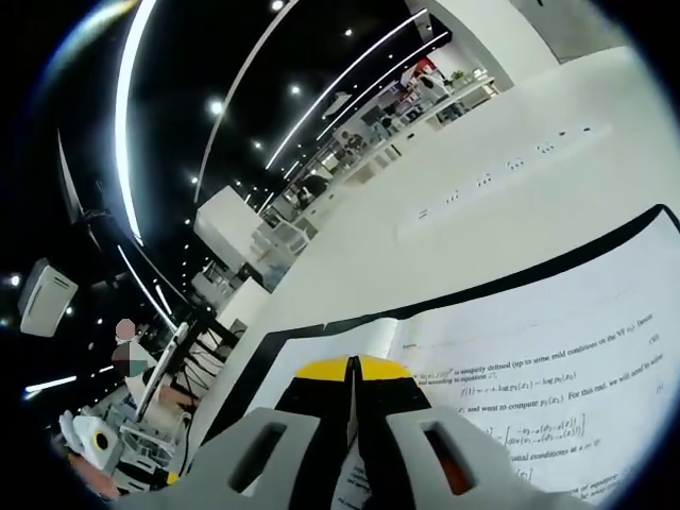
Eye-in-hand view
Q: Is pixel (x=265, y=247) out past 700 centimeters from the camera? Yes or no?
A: No
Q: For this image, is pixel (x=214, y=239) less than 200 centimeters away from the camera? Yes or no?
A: No
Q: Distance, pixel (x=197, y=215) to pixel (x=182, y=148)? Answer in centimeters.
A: 169.2 centimeters
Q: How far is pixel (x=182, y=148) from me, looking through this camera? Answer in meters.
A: 2.395 meters
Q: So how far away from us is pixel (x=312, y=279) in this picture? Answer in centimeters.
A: 38.8 centimeters
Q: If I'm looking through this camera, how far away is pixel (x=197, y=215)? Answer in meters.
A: 3.783 meters
